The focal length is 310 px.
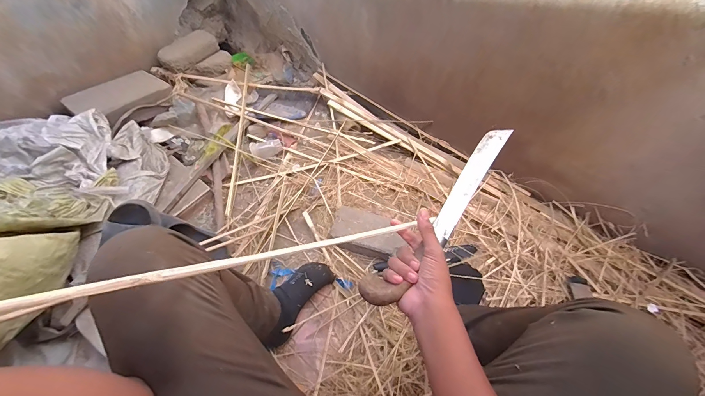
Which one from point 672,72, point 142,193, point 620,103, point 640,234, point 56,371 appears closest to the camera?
point 56,371

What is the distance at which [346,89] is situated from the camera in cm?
111.4

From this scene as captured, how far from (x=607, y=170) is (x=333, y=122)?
763 mm

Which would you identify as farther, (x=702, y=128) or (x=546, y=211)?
(x=546, y=211)

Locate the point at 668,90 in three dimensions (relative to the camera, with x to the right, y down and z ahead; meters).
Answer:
(0.564, -0.192, 0.550)

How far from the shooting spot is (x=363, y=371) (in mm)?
692

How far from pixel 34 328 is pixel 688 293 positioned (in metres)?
1.473

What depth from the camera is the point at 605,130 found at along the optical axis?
0.675 m

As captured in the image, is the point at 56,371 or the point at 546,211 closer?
the point at 56,371

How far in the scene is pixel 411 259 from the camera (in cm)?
43.2

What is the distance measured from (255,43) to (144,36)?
389 mm

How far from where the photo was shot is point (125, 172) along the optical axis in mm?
872

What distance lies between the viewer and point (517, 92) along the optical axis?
0.732m

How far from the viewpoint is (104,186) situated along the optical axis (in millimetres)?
814

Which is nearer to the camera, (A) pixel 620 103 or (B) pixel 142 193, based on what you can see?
(A) pixel 620 103

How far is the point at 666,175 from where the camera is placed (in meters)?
0.640

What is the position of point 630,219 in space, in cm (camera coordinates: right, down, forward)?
(66.3, 5.2, 73.6)

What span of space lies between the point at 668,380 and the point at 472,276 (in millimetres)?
481

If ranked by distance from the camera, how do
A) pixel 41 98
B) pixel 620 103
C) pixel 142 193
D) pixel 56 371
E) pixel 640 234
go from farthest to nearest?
pixel 41 98
pixel 142 193
pixel 640 234
pixel 620 103
pixel 56 371

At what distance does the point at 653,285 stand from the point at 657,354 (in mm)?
587

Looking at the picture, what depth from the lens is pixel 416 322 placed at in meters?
0.392

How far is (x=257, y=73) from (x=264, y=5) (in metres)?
0.247

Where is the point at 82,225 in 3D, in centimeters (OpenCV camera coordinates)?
(-64.5, 6.5, 73.6)
